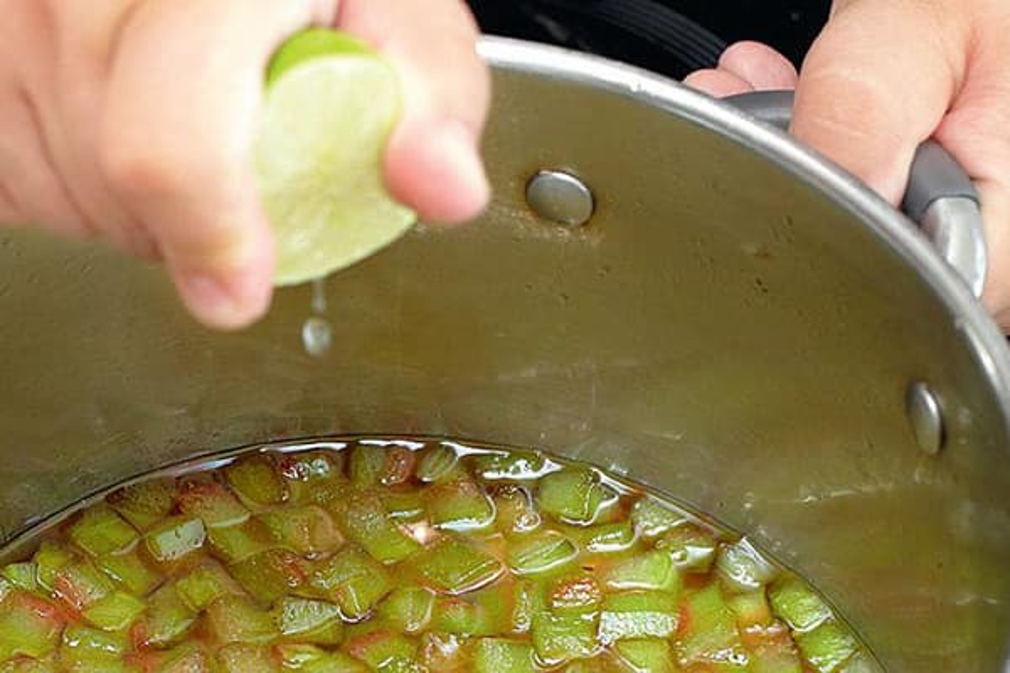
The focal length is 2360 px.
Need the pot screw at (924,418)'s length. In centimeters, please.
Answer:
1.7 centimeters
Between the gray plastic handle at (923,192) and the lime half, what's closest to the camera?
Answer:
the lime half
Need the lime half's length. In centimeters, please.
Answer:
4.2 centimeters
